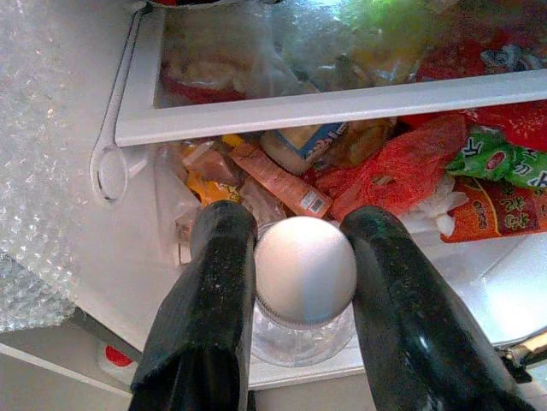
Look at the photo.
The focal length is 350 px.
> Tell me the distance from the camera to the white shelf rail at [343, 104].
31.7 cm
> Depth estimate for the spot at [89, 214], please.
23.9 cm
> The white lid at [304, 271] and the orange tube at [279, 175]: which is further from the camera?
the orange tube
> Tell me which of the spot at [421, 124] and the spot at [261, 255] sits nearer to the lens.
the spot at [261, 255]
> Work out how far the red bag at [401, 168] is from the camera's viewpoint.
42.3 cm
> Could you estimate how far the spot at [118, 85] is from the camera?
30.0 cm
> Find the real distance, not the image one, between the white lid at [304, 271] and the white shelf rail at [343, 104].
26.1 cm
